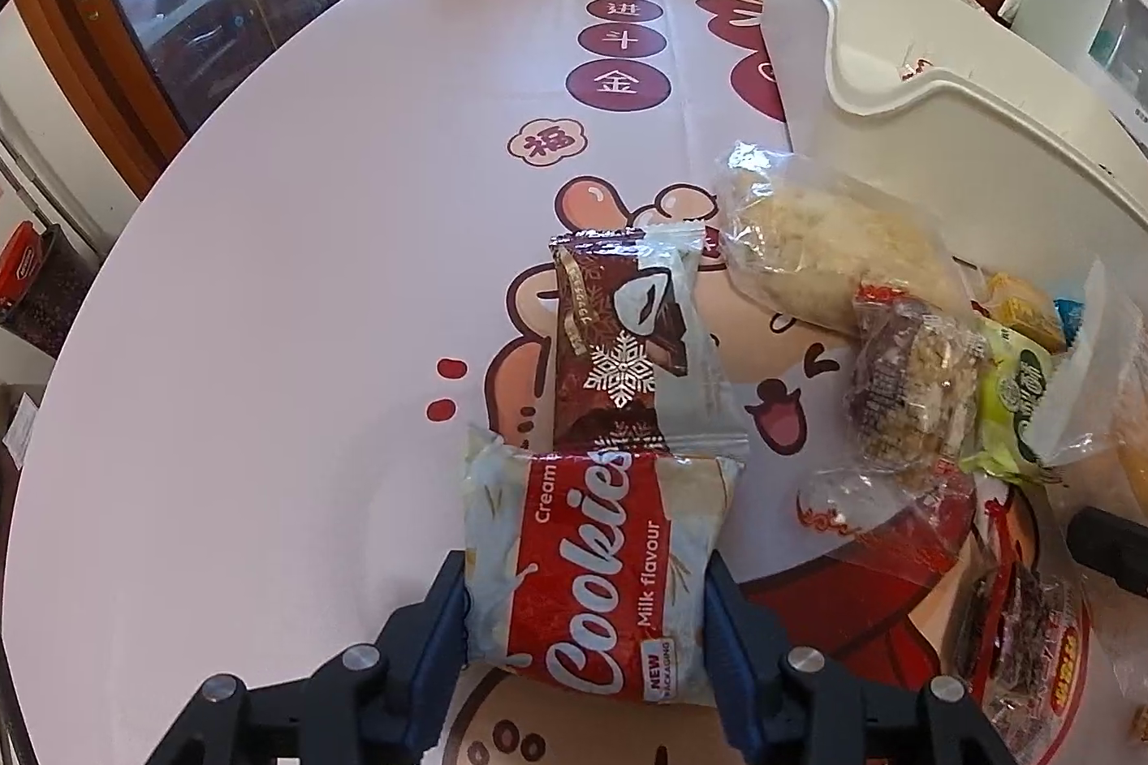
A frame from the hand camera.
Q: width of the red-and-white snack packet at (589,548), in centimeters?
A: 5.2 cm
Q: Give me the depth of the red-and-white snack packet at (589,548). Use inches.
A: 4.1 in
